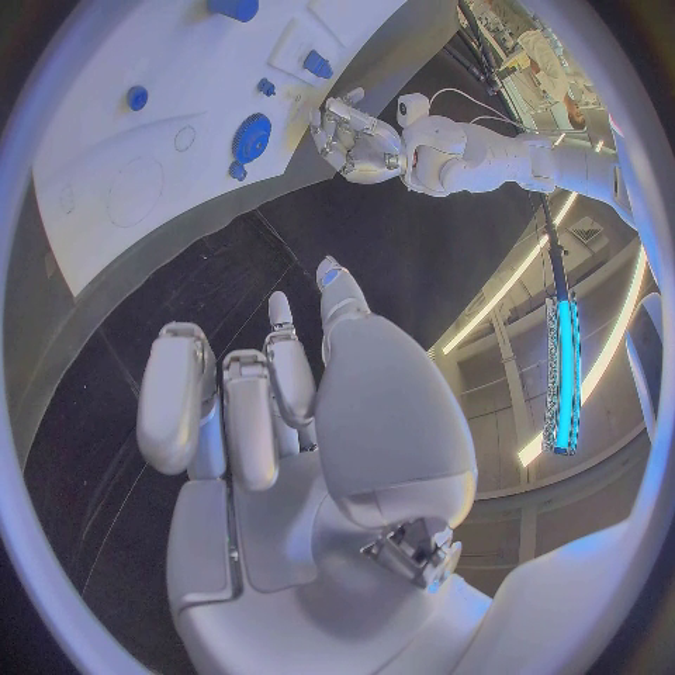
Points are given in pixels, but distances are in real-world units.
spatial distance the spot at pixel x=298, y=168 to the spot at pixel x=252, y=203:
149 millimetres
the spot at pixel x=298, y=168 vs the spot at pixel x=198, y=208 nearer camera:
the spot at pixel x=198, y=208
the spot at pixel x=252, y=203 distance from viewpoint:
349 millimetres
